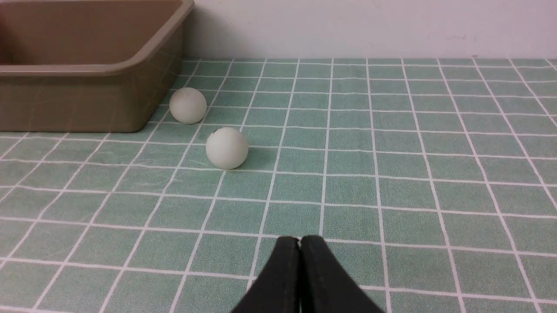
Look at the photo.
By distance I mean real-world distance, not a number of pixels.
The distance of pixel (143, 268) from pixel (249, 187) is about 116 mm.
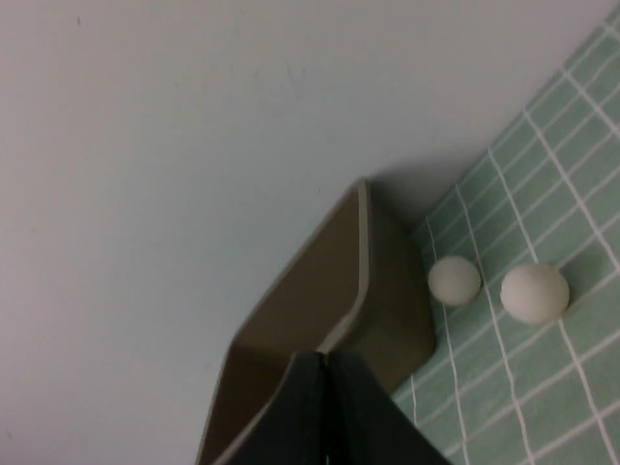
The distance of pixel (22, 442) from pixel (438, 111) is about 853 mm.
